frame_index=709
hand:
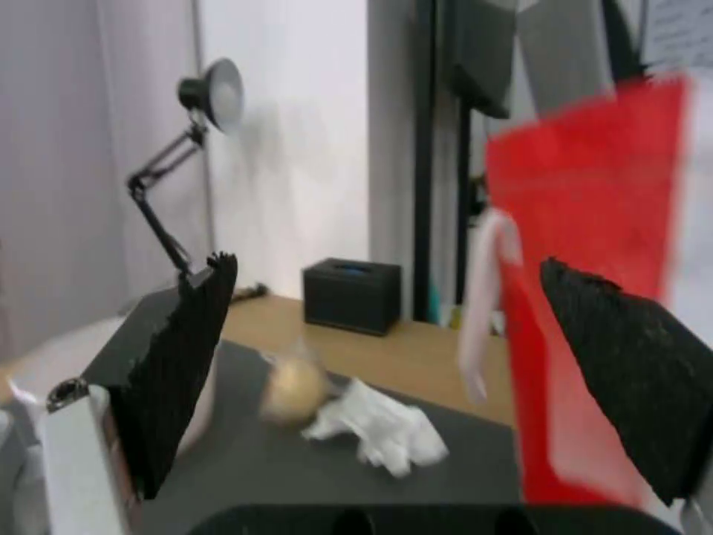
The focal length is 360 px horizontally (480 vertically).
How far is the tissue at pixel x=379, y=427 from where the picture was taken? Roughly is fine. 46 cm
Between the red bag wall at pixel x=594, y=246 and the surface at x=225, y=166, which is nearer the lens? The red bag wall at pixel x=594, y=246
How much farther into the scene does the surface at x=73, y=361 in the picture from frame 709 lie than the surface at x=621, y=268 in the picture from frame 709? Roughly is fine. 33 cm
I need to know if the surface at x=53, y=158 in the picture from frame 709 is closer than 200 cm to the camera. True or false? True
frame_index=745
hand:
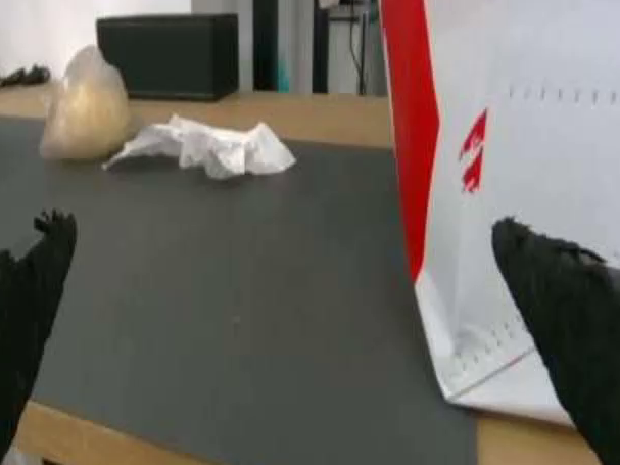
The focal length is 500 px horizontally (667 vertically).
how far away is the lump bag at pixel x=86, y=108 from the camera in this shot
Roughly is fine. 46 cm
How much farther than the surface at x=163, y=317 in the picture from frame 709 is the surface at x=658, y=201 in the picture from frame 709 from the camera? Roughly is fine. 5 cm
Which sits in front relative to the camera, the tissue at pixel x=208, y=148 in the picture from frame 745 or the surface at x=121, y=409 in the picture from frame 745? The surface at x=121, y=409 in the picture from frame 745
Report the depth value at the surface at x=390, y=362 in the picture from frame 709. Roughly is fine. 66 cm
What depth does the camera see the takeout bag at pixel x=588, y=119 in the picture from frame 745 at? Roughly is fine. 18 cm
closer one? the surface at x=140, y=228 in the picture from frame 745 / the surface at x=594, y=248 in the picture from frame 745 The surface at x=594, y=248 in the picture from frame 745
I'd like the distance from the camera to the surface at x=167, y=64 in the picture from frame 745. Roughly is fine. 75 cm
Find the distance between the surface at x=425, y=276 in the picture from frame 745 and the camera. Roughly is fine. 23 cm
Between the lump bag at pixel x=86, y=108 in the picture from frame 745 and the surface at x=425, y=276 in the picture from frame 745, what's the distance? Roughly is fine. 37 cm
